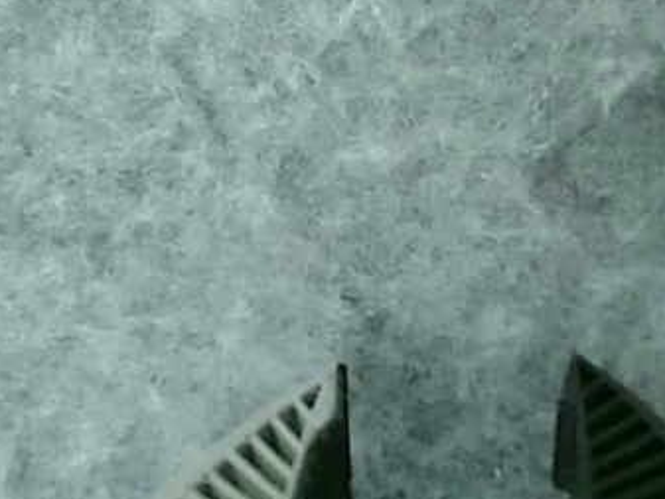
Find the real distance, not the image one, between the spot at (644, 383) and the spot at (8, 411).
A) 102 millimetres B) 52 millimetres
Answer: A)
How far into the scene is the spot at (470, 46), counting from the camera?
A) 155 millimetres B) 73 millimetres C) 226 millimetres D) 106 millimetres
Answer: A)
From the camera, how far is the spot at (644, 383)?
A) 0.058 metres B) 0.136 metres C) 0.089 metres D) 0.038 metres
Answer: B)
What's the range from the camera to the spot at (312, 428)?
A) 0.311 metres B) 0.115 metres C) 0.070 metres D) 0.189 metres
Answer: B)
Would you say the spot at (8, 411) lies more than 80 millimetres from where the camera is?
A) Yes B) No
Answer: A)
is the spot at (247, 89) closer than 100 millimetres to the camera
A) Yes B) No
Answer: B)
